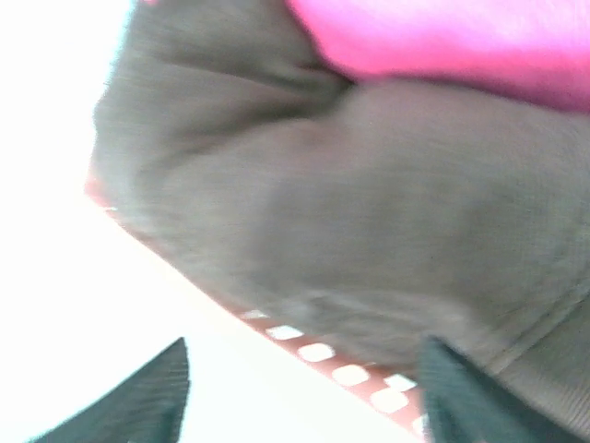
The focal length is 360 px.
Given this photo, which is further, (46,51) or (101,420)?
(46,51)

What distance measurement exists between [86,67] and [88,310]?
221mm

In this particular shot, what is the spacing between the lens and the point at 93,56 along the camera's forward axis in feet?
1.073

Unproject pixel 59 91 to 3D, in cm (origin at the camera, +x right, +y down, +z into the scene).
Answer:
(-23.4, -12.8, 35.0)

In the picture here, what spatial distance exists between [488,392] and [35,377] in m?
0.419

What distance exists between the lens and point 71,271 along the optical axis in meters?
0.329

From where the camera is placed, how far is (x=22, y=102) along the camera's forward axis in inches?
15.00

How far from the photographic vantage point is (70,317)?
1.071 feet

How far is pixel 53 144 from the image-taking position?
351 mm

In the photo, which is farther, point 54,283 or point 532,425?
point 54,283

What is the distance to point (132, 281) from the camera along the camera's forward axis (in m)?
0.290

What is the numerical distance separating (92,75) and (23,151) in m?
0.127

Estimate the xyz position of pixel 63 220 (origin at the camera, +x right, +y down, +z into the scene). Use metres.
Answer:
(-0.222, -0.002, 0.338)

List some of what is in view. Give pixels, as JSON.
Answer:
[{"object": "long pants", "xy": [369, 203]}, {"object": "pink cloth", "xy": [442, 36]}]

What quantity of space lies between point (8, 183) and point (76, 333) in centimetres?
19.4

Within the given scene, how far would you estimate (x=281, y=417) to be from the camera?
0.727 ft

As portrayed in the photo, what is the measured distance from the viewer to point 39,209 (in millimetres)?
357

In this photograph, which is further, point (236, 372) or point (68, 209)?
point (68, 209)
